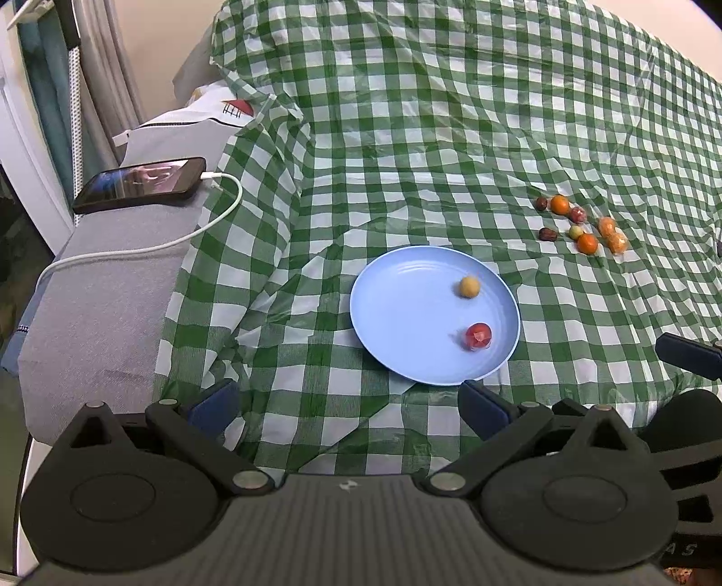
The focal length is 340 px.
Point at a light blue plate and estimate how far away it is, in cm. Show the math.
Location: (397, 306)
Opposite edges: (356, 278), (513, 352)
Size in the image = √((513 - 356)² + (352 - 278)²) = 174 px
Actual size ≈ 19.8 cm
Depth = focal length · actual size / size in the image = 340 · 19.8 / 174 = 38.7 cm
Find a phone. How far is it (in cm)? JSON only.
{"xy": [140, 183], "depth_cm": 29.7}
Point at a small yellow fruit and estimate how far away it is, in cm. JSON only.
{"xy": [469, 286], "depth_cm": 39.0}
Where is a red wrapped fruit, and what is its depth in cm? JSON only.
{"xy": [479, 335], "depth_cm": 33.9}
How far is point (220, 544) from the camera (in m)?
0.040
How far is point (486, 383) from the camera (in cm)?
33.3
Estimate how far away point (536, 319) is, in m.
0.378
